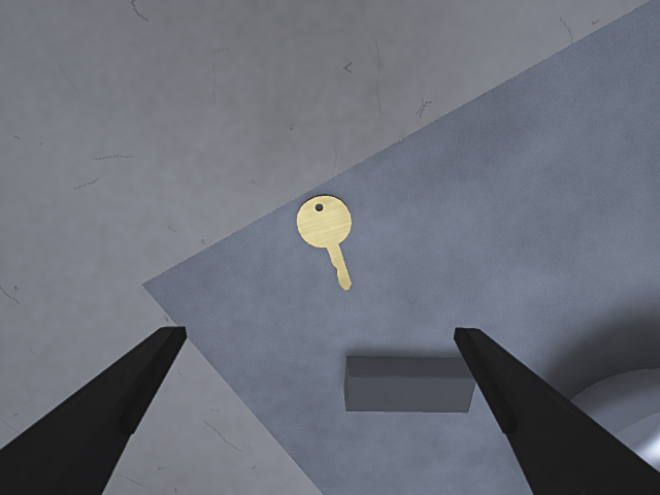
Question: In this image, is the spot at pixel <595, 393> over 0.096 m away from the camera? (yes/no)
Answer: Yes

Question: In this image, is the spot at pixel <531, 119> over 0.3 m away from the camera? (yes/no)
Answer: No

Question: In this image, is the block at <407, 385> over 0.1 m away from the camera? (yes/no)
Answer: Yes

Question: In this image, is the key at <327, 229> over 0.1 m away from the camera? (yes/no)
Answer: Yes

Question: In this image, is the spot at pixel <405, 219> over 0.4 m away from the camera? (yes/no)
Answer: No

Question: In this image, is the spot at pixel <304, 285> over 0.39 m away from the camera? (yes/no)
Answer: No

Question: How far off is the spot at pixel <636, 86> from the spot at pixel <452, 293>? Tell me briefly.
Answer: Around 0.126 m.

